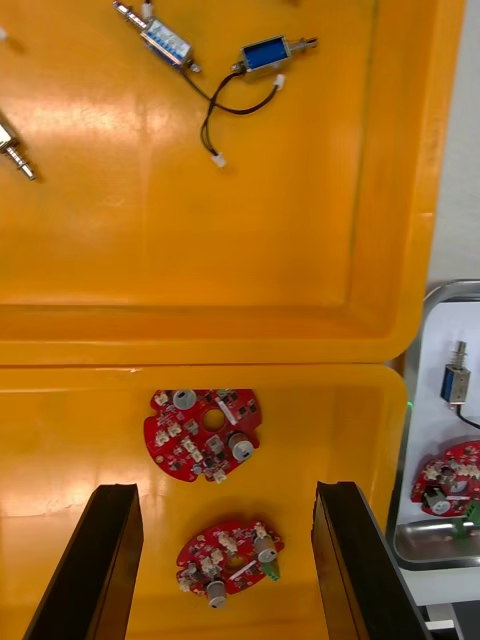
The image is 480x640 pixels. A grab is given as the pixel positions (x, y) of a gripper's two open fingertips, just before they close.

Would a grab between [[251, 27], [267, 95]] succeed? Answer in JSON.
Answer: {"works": true}

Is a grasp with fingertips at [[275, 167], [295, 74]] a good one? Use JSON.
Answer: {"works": false, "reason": "misses"}

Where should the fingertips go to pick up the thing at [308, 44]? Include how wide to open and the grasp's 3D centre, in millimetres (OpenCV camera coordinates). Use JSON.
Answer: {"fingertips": [[263, 27], [280, 87]], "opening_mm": 37, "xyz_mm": [27, -164, 254]}

